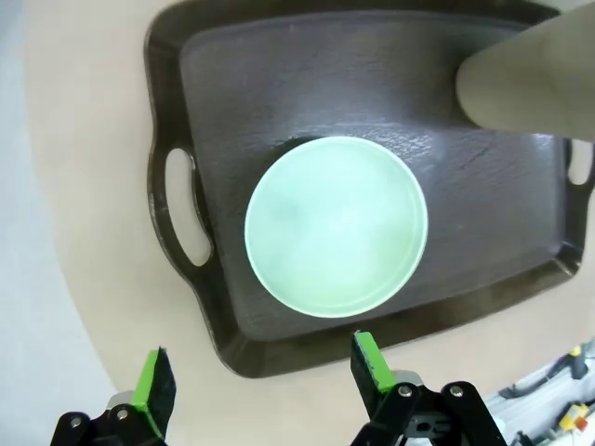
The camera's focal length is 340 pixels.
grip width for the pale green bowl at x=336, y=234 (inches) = 4.5
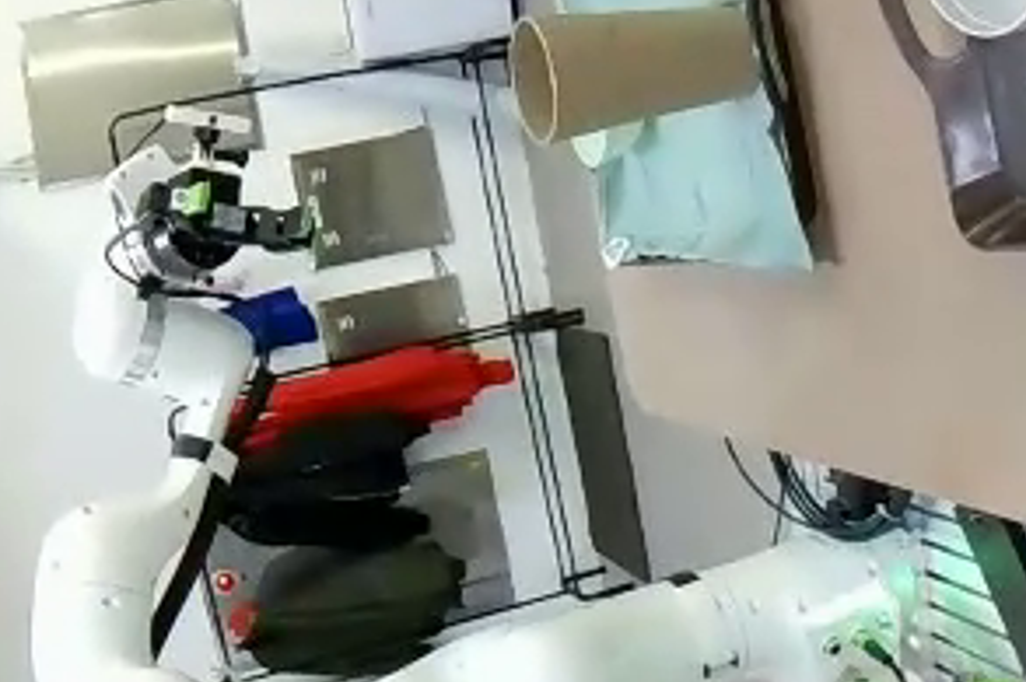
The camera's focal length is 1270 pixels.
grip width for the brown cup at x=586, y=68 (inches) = 2.7
